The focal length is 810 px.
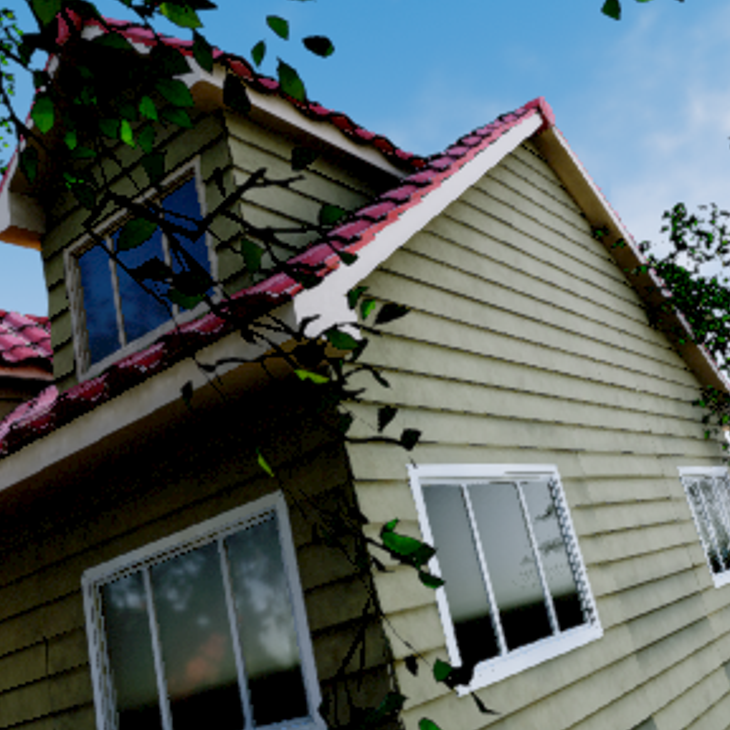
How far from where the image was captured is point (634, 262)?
382 inches

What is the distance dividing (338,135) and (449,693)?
4.17 m

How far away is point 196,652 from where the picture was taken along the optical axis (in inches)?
214

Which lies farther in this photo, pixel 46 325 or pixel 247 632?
pixel 46 325

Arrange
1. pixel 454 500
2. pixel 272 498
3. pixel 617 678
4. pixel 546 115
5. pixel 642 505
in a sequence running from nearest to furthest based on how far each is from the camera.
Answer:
pixel 272 498 → pixel 454 500 → pixel 617 678 → pixel 642 505 → pixel 546 115

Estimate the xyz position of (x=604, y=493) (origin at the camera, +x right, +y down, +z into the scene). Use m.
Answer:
(2.21, 1.17, 7.10)

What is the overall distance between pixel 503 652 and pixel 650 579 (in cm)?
264

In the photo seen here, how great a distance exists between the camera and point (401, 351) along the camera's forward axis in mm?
5523

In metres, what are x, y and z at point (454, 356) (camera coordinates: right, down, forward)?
(0.71, -0.06, 6.02)

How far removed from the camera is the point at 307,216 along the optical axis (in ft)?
20.0

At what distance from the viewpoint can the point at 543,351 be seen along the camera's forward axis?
23.6ft

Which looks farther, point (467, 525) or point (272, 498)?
point (467, 525)

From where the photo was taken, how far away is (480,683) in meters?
4.83

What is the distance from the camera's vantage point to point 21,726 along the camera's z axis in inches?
255

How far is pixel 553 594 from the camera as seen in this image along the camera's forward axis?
593cm

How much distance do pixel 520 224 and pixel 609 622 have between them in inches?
151

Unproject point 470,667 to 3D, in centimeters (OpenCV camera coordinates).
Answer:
(39, 108, 288)

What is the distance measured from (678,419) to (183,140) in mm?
6530

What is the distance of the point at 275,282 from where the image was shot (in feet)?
15.1

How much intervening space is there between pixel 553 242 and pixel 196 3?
5.39m

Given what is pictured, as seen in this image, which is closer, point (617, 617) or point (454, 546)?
point (454, 546)

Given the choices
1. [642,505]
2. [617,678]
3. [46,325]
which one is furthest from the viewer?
[46,325]

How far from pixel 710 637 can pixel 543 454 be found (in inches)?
124
